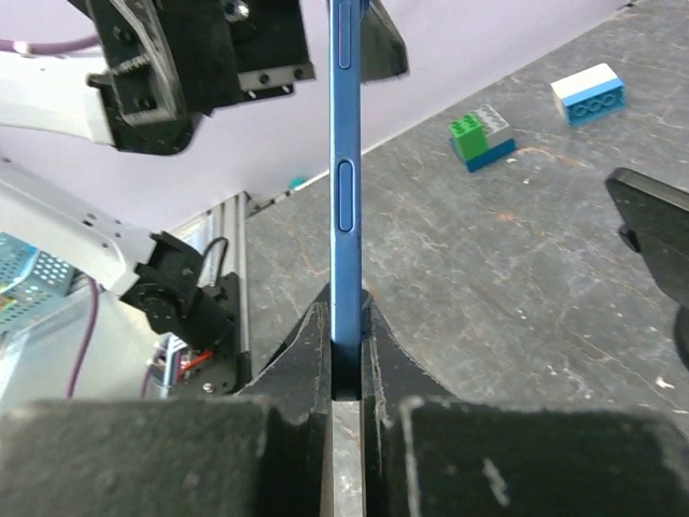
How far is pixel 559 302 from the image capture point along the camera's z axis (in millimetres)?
416

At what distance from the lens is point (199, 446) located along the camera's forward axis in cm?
3.2

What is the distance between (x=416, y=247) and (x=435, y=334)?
126 mm

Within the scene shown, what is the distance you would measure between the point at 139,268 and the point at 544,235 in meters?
0.416

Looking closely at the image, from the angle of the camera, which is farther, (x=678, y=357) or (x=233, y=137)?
(x=233, y=137)

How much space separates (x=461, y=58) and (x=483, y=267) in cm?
42.0

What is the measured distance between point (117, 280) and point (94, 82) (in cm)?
21.4

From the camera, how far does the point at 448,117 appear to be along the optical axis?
689 mm

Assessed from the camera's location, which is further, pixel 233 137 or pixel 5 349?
pixel 5 349

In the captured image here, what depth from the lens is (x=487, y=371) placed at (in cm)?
40.5

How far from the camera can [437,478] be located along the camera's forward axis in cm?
3.1

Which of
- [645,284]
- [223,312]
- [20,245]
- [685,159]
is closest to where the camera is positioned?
[645,284]

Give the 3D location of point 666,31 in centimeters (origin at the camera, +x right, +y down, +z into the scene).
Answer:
(41.7, -29.3, 58.8)

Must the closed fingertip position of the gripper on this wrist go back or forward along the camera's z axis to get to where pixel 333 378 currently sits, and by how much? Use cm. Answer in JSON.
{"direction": "back", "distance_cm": 6.2}

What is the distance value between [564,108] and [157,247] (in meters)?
0.496

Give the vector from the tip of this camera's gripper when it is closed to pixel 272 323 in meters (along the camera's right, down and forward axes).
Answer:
(-0.089, 0.063, 0.425)

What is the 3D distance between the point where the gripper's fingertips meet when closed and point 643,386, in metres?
0.302

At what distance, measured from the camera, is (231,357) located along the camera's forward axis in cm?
55.4

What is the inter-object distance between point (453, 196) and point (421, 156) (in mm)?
112

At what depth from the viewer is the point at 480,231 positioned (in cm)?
51.5

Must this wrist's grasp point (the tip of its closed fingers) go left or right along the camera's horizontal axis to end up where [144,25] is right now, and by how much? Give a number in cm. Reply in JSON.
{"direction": "left", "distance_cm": 7.9}

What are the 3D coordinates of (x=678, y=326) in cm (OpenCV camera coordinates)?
(25.4, 5.2, 34.6)

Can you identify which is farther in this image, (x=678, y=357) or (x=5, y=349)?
(x=5, y=349)

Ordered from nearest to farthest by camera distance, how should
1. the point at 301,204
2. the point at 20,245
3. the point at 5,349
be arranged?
the point at 301,204 < the point at 5,349 < the point at 20,245

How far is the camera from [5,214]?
0.417m

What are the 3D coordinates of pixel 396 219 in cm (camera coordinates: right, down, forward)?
(6.7, -5.0, 59.4)

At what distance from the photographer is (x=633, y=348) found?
1.183ft
